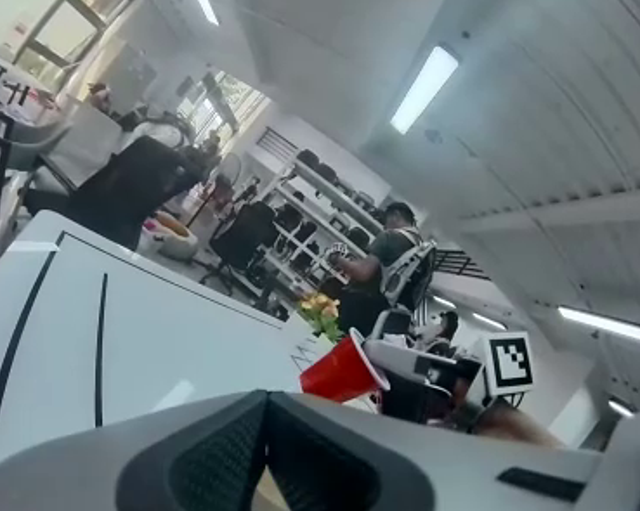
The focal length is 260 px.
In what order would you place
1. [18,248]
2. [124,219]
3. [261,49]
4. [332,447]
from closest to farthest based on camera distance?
[332,447], [18,248], [124,219], [261,49]

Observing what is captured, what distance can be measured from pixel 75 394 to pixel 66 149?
6.651 feet

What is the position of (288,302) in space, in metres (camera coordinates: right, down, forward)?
(-0.304, 0.470, 2.590)

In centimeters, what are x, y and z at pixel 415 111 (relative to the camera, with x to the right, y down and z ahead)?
(87.6, -126.2, 220.0)

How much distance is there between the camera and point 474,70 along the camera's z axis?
177.2 cm

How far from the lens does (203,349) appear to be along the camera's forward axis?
0.335 m

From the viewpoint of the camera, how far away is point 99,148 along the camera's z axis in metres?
1.433

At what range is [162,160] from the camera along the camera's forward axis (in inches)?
34.11

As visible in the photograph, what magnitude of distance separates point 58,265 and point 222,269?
9.189 feet

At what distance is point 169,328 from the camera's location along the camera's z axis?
310 mm

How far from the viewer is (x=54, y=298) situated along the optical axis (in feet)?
0.596

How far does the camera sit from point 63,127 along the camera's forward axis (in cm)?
81.3

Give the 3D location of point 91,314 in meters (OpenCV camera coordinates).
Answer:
(-0.244, 0.063, 0.212)

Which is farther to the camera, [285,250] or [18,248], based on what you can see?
[285,250]

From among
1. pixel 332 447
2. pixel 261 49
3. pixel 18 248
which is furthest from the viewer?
pixel 261 49

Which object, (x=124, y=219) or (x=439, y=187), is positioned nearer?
(x=124, y=219)

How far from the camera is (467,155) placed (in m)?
2.723

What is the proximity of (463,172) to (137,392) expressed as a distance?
3.588 meters

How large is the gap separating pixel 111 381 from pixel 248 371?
22.9 centimetres

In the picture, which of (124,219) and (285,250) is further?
(285,250)

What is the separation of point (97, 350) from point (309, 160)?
3.697 meters

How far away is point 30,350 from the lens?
0.402 feet

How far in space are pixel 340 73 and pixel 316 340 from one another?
10.258ft
